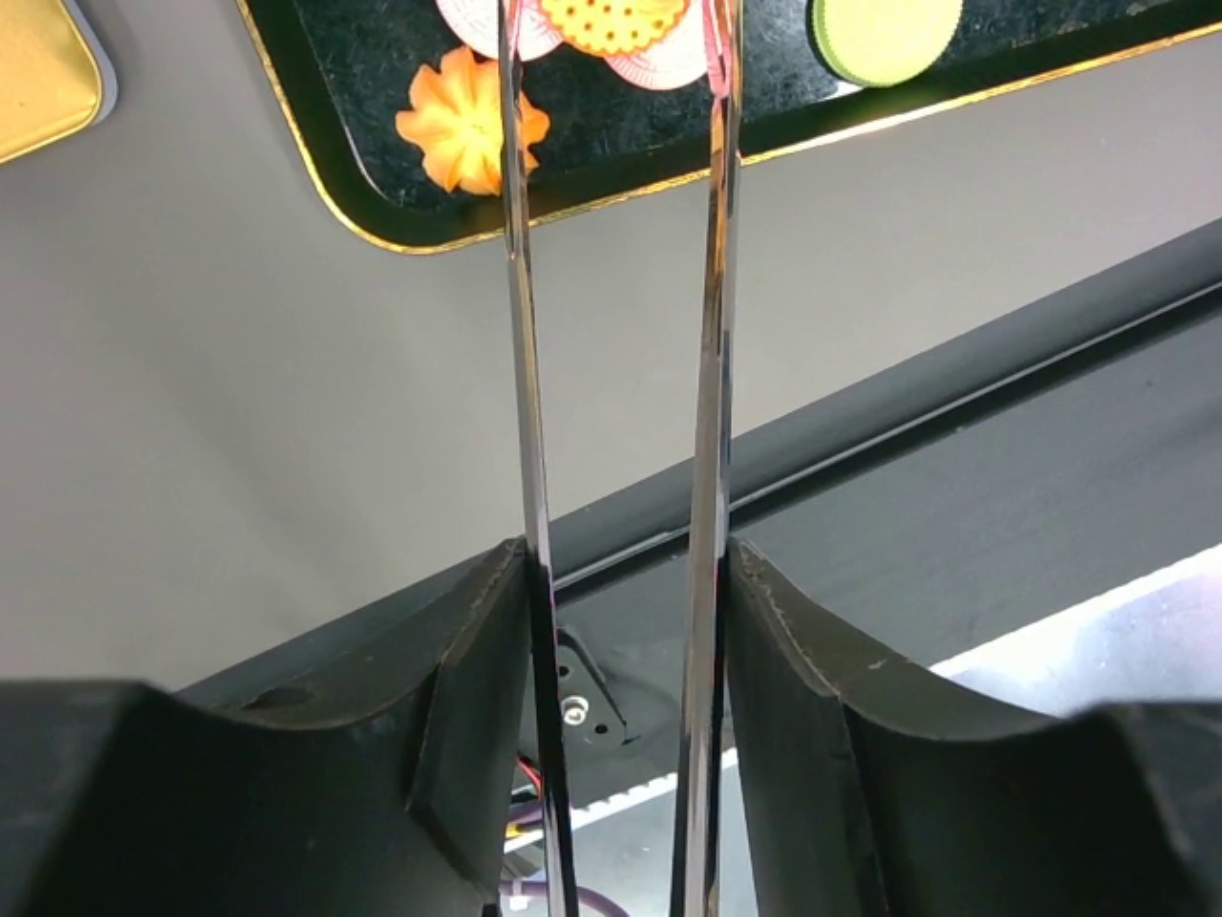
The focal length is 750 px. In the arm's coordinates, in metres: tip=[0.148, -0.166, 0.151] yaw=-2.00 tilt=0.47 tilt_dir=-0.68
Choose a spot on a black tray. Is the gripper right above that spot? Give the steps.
Black tray: pixel (340, 58)
Spot straight below the gripper: (582, 357)
Offset right in the image: about -0.071 m
Offset up in the image: about 0.100 m
Image right, in the arm's axes = (cos(yaw), sin(yaw)) = (cos(-2.00), sin(-2.00)) = (-0.416, -0.909)
Image up, in the arm's axes = (-sin(yaw), cos(yaw)) = (0.909, -0.416)
Move = offset right * image right + offset up * image up = -0.071 * (-0.416, -0.909) + 0.100 * (0.909, -0.416) = (0.120, 0.023) m
Target = tip + move = (0.148, -0.166) + (0.120, 0.023) = (0.268, -0.143) m
Distance to move = sqrt(0.120^2 + 0.023^2) = 0.122 m
Lined up (within 0.02 m)? 0.122 >= 0.02, so no
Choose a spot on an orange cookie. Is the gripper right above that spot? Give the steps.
Orange cookie: pixel (600, 27)
Spot straight below the gripper: (582, 357)
Offset right in the image: about 0.007 m
Offset up in the image: about 0.105 m
Image right, in the arm's axes = (cos(yaw), sin(yaw)) = (cos(-2.00), sin(-2.00)) = (-0.416, -0.909)
Image up, in the arm's axes = (-sin(yaw), cos(yaw)) = (0.909, -0.416)
Move = offset right * image right + offset up * image up = 0.007 * (-0.416, -0.909) + 0.105 * (0.909, -0.416) = (0.093, -0.050) m
Target = tip + move = (0.148, -0.166) + (0.093, -0.050) = (0.241, -0.216) m
Distance to move = sqrt(0.093^2 + (-0.050)^2) = 0.106 m
Lined up (within 0.02 m)? 0.106 >= 0.02, so no
